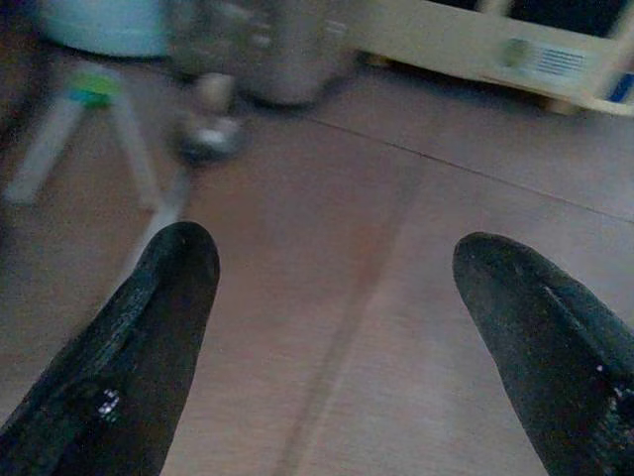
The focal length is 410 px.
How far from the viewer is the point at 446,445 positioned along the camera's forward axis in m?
0.130

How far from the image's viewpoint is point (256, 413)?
13.2cm

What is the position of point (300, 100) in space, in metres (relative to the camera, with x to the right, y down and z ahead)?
(-0.012, -0.089, 0.259)

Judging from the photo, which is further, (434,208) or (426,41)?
(426,41)

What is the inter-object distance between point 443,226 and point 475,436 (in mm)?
106

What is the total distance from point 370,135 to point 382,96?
0.058m

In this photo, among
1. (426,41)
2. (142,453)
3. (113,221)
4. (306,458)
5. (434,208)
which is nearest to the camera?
(142,453)

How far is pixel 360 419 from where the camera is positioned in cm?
13.4

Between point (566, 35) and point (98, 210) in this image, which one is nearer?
point (98, 210)

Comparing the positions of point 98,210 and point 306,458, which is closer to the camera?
point 306,458

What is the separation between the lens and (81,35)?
0.280 meters

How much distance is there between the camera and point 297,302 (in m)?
0.164

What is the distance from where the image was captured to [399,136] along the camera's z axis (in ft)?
0.878

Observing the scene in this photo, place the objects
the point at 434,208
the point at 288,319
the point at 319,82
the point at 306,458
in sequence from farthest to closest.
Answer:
the point at 319,82 > the point at 434,208 > the point at 288,319 > the point at 306,458

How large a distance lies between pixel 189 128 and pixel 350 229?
10.8cm

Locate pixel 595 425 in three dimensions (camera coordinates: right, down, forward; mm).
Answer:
(41, 28, 58)

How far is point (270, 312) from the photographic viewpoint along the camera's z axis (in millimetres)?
159

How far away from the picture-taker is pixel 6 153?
0.204 metres

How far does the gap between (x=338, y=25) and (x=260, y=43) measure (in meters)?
0.050

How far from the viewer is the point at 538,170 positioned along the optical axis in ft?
0.854

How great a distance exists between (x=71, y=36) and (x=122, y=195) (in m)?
0.171

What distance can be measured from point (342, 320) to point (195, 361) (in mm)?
84

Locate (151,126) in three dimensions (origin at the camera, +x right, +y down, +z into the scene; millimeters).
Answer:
(-99, -66, 235)
